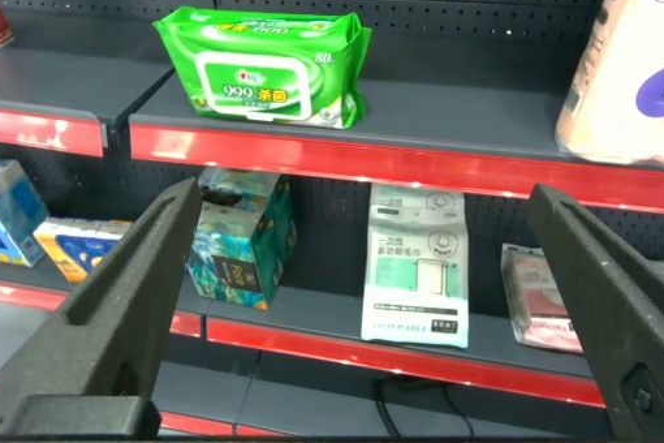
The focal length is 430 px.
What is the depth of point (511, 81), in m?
0.53
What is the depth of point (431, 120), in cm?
45.8
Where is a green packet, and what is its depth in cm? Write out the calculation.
Location: (267, 65)
Endpoints: (174, 64), (359, 71)
Span in pixels = sqrt((359 - 174)^2 + (71 - 64)^2) = 185 px
Physical span ≈ 17.7 cm
Depth = focal length * physical span / span in pixels = 430 * 17.7 / 185 = 41.1 cm
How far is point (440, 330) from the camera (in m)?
0.66
